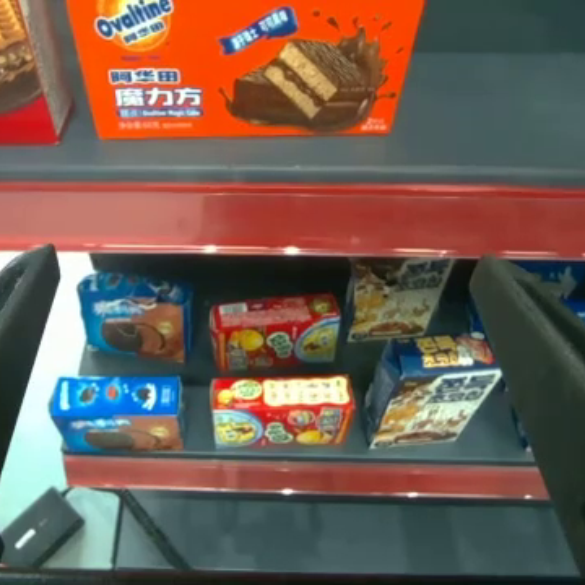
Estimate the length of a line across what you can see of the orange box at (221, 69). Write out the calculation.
Real span ≈ 15.6 cm
Edges: (83, 69), (407, 69)
Span in the image = 407 - 83 = 324 px
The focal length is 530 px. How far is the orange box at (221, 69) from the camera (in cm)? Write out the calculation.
Depth = focal length * real span / span in the image = 530 * 15.6 / 324 = 25.5 cm
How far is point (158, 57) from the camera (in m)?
0.247
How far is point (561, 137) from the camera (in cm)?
29.5
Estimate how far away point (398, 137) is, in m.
0.284
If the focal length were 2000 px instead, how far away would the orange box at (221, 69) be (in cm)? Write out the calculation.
Depth = focal length * real span / span in the image = 2000 * 15.6 / 324 = 96.3 cm
